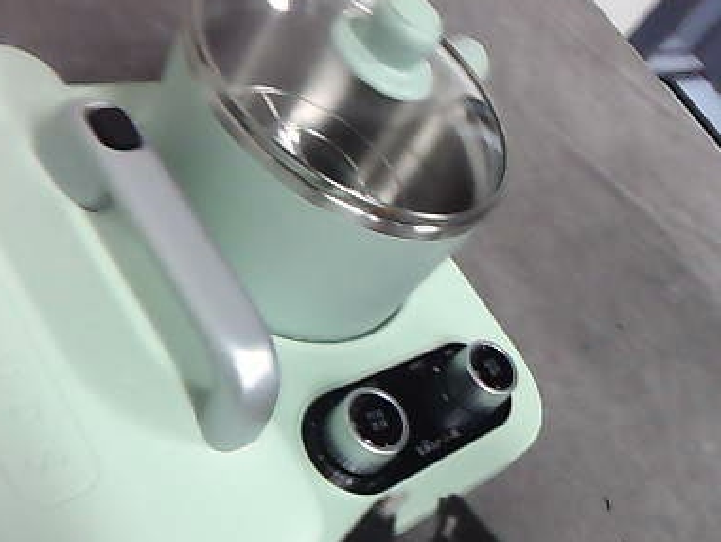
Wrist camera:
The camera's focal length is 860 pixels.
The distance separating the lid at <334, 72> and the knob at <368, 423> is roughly 15.7 centimeters.
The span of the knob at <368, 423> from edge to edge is 3.6 centimeters.
